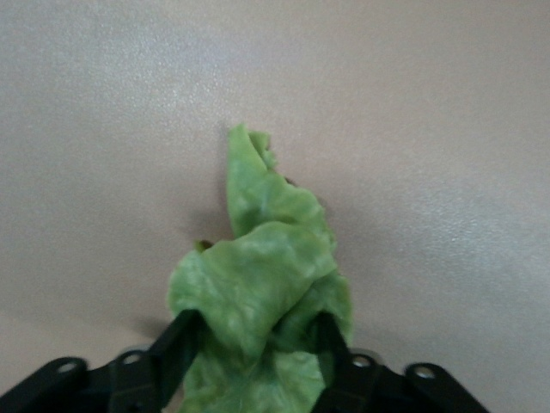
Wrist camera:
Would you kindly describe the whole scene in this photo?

A crumpled, leafy green item that looks like lettuce lies on a plain, pale pinkish-grey surface. Two black gripper fingers reach in from the bottom of the view, one on either side of it. Soft patches of light reflect off the surface.

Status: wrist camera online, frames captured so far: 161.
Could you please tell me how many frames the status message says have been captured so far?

The status message says 161 frames have been captured so far.

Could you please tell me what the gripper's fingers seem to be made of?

They seem to be made of hard plastic, with metal screws or pins at the joints.

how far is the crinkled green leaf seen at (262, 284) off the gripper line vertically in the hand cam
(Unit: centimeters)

3.9 cm up

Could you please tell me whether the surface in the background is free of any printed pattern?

Yes, the surface looks plain, with no printed pattern.

